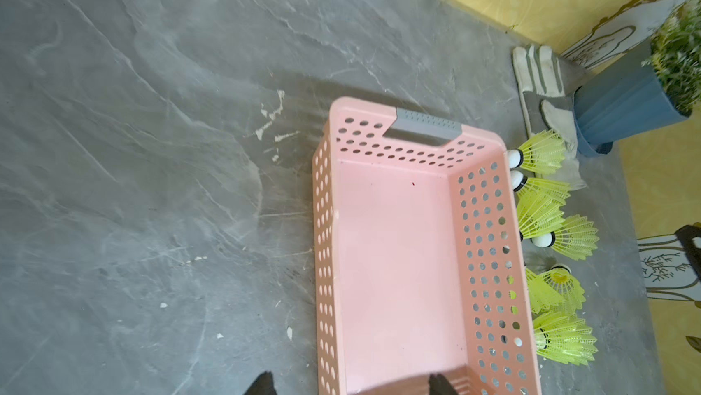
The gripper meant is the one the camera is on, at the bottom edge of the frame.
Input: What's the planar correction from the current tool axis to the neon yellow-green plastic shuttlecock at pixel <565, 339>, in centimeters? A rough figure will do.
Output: 28 to the right, then 18 down
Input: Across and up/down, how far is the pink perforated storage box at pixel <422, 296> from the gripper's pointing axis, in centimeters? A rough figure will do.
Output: 9 to the right, then 12 down
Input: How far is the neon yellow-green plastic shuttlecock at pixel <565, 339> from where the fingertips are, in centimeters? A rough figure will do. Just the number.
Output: 38
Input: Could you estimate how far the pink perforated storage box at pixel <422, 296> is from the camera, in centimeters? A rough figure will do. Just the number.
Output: 33
